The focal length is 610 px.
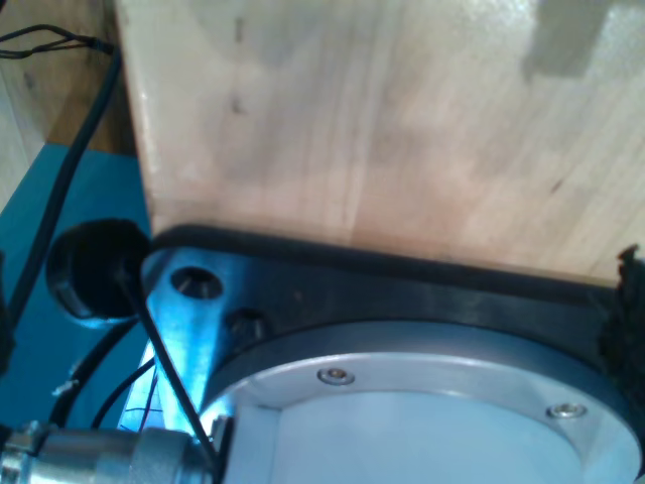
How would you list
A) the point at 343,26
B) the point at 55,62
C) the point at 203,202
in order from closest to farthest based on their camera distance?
1. the point at 343,26
2. the point at 203,202
3. the point at 55,62

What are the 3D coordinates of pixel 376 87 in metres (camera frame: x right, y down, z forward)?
(0.009, -0.026, 0.101)

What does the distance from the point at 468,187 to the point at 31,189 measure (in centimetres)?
118.2

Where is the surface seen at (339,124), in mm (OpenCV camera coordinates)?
(3, -21, 107)

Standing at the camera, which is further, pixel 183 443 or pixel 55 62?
pixel 55 62

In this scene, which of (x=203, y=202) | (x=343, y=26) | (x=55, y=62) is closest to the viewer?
(x=343, y=26)

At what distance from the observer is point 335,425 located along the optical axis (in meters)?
0.137

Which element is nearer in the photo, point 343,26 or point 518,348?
point 343,26

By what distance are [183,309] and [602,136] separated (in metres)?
0.094

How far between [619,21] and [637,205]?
0.126ft

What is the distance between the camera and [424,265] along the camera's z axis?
0.131 metres

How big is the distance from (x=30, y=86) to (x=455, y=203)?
121.8cm

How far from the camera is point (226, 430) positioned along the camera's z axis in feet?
0.486

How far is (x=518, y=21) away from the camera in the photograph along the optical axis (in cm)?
9.1

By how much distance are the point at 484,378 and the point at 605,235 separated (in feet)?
0.130

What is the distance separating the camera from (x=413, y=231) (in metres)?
0.125

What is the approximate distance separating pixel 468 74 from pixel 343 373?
73 millimetres

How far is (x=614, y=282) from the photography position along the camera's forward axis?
13.1 cm

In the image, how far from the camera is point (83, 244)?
5.46 inches

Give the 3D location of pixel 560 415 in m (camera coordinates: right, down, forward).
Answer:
(0.057, 0.040, 0.146)

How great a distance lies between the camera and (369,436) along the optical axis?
133 millimetres

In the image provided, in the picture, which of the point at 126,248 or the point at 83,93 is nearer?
the point at 126,248

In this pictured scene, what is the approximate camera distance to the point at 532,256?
0.128 m
